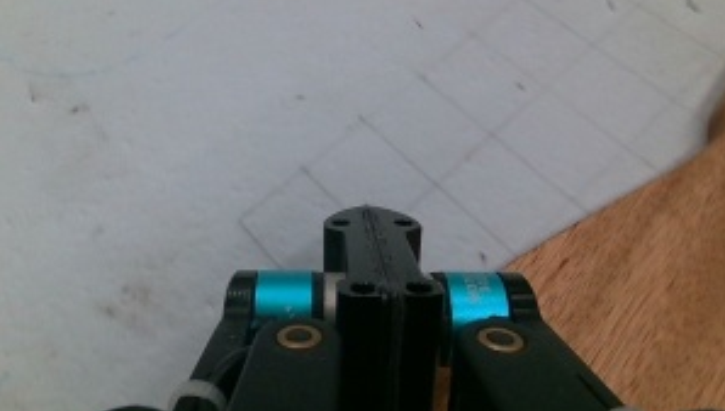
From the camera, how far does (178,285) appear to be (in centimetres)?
11.2

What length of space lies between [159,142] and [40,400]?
0.209 ft

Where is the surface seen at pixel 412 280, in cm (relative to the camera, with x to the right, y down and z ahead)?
(0.7, 1.1, 7.6)

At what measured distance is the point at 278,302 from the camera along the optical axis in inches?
2.93

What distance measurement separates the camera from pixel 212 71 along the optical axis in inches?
5.42

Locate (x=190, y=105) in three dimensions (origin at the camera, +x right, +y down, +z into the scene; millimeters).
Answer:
(-44, -26, 133)

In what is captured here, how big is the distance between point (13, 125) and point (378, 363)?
0.117 meters

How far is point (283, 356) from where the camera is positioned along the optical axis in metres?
0.060

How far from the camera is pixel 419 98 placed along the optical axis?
0.135 meters

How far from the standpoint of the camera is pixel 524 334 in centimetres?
6.6

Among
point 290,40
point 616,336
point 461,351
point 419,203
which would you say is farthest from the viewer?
point 290,40

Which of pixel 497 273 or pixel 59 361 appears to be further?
pixel 59 361

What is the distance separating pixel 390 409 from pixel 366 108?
8.0cm

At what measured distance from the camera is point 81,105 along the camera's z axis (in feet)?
0.434

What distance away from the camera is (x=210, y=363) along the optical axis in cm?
6.6

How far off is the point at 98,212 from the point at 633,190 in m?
0.124

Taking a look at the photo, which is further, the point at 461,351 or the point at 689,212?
the point at 689,212

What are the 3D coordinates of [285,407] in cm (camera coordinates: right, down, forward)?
(-0.8, 2.0, 5.2)

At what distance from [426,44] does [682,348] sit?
9.1 centimetres

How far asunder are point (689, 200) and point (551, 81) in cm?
4.3

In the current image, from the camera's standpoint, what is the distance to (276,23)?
0.145 meters

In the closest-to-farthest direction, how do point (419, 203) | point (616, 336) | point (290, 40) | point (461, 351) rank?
point (461, 351) → point (616, 336) → point (419, 203) → point (290, 40)

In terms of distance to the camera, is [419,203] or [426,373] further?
[419,203]
